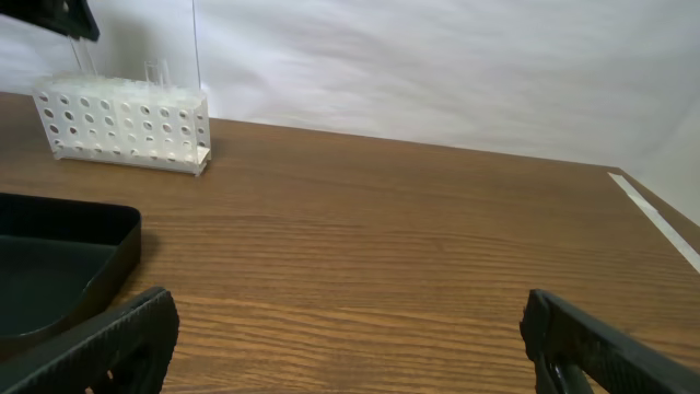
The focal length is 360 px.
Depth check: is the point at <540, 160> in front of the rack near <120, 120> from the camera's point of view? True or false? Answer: false
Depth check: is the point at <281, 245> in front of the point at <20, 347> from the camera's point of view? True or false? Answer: false
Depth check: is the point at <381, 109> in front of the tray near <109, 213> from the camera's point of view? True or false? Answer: false
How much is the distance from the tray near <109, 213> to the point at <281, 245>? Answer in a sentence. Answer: The tray near <109, 213> and the point at <281, 245> sit about 6.1 in from each other.
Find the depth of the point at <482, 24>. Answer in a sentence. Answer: The camera is separated from the point at <482, 24> by 20.8 in.
